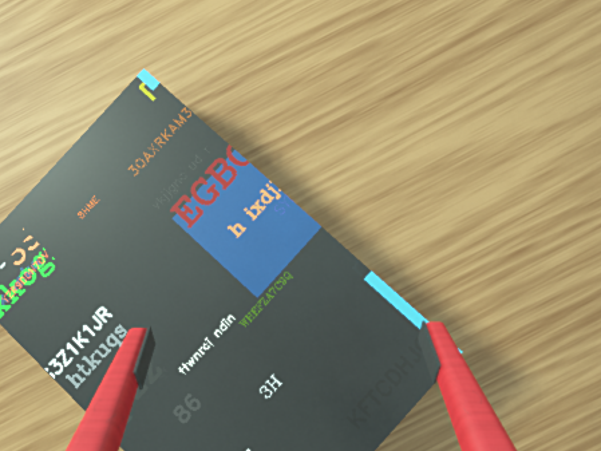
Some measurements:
What's the z-distance of the book seen at (212, 297) from the camera? Answer: Maybe 18.8 centimetres.
Can you tell how far the spot at pixel (246, 221) is from the camera? Answer: Maybe 19.1 centimetres.
Checking: how far is the spot at pixel (50, 419) from my camera right now? Answer: It's 21.5 centimetres away.
